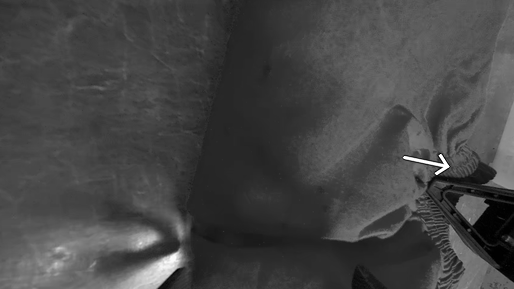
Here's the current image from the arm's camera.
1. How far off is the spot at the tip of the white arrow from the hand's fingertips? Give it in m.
0.204 metres
